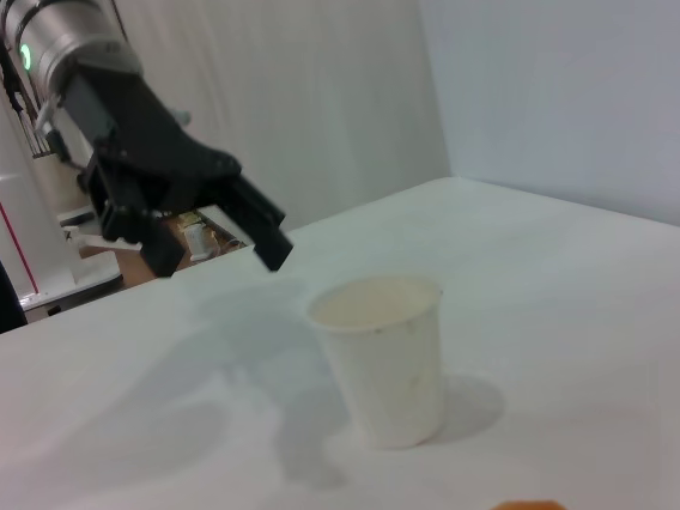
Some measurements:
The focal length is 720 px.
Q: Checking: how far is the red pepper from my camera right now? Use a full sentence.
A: This photo doesn't show any red pepper.
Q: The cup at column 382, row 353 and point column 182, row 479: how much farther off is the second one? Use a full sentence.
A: Depth-wise, point column 182, row 479 exceeds the cup at column 382, row 353 by 0.058 m.
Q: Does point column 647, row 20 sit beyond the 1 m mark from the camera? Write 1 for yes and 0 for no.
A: 0
